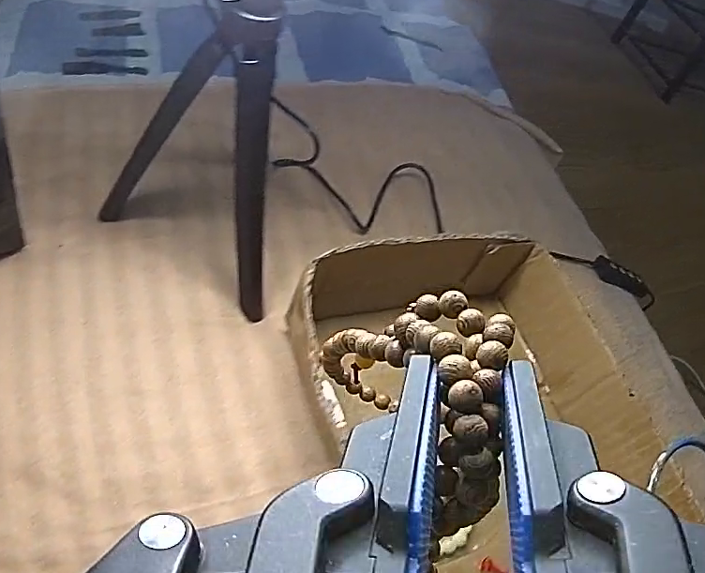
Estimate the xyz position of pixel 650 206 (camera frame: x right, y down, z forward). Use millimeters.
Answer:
(680, -177, 1195)

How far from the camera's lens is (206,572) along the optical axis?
0.072 metres

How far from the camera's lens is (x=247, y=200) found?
0.315 meters

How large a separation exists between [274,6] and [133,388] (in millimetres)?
213

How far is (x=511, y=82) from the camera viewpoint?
134.2cm

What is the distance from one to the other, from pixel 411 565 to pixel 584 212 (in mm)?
1162

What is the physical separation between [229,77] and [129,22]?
135 millimetres

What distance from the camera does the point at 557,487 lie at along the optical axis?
7.8 cm

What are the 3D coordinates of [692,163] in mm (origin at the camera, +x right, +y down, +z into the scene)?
(939, -334, 1384)

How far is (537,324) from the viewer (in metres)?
0.379

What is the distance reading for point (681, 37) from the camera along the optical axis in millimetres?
1974

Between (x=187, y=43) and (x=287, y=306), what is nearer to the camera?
(x=287, y=306)

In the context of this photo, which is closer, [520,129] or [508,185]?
[508,185]

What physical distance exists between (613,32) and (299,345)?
2003 millimetres

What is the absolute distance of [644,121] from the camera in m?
1.438

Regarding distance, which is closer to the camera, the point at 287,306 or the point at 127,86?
the point at 287,306

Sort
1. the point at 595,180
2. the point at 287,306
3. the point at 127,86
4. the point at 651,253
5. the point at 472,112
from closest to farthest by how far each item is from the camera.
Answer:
1. the point at 287,306
2. the point at 127,86
3. the point at 472,112
4. the point at 651,253
5. the point at 595,180

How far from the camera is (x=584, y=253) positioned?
0.488 metres

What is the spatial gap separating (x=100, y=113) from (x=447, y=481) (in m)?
0.400

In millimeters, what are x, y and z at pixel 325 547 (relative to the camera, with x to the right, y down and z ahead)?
(-5, 35, 74)

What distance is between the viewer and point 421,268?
35.5 centimetres

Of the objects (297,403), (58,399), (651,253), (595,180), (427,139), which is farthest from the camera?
(595,180)

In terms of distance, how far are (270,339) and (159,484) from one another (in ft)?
0.372
